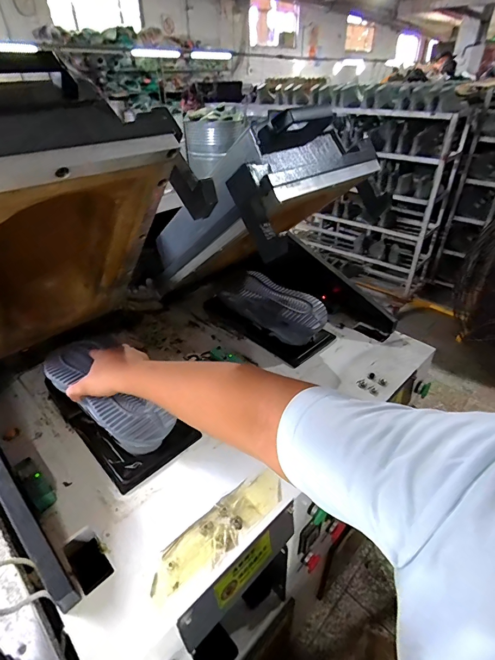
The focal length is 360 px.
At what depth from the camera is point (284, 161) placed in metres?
0.57

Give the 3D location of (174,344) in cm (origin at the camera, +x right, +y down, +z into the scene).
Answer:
(-16.7, 3.3, 83.1)

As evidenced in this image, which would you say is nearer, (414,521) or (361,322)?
(414,521)

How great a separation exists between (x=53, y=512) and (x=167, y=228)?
0.60 meters

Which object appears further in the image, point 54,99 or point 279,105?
point 279,105

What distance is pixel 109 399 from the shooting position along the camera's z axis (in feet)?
1.78

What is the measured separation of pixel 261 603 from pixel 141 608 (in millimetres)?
442

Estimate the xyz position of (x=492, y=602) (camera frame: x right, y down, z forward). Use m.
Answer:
(0.125, 0.139, 0.184)

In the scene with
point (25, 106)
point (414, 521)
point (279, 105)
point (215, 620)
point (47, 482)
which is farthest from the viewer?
point (279, 105)

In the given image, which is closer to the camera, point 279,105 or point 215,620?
point 215,620

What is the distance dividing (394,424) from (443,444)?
0.04 metres

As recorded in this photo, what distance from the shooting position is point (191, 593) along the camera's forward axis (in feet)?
1.43

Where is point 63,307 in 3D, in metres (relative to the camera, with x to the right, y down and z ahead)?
(-0.367, -0.044, 0.722)

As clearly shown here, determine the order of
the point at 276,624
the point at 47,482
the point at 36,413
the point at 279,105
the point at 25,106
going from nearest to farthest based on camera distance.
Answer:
1. the point at 25,106
2. the point at 47,482
3. the point at 36,413
4. the point at 276,624
5. the point at 279,105

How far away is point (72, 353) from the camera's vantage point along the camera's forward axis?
65.0cm

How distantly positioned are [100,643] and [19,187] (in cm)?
48.0

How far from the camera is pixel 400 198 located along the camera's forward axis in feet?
8.15

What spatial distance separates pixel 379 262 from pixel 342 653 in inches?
93.33

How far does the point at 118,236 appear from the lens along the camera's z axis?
21.53 inches

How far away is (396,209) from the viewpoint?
2613 mm

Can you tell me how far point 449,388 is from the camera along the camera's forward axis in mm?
2075

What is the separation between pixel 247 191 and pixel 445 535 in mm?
459

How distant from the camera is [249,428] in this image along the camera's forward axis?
38.2 cm
